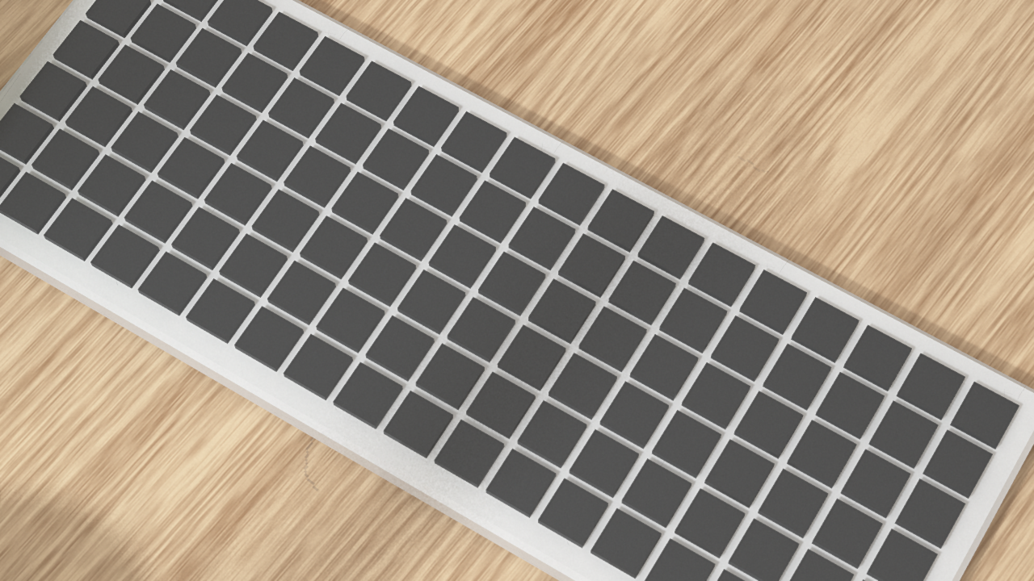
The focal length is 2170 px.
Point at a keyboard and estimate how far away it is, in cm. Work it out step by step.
Pixel: (489, 307)
Edge pixels: (16, 71), (963, 573)
Size in the image = √((963 − 16)² + (573 − 71)²) = 1072 px
True size ≈ 35.7 cm
Distance = focal length × true size / size in the image = 2170 × 35.7 / 1072 = 72.3 cm
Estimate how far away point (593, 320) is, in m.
0.70
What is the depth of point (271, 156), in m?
0.72
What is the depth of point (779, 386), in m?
0.69
